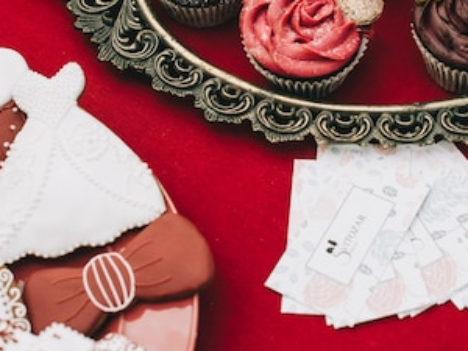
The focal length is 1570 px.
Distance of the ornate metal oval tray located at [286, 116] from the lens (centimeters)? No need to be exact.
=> 88 cm
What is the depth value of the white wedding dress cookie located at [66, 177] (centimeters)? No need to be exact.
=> 81 cm
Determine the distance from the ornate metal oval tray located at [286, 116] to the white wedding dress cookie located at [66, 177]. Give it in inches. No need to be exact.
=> 5 in
